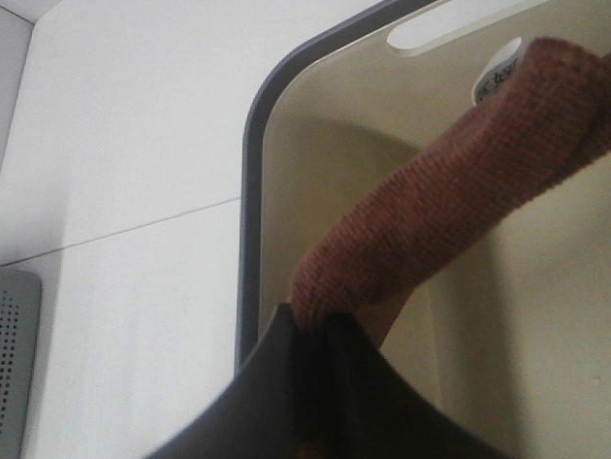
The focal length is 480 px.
distance from camera to point 351,26	24.1 centimetres
closest to lens, the brown towel at 451,181 or point 484,274	the brown towel at 451,181
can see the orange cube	no
beige basket in frame	yes
point 138,108 distance from point 427,93	56.6 centimetres
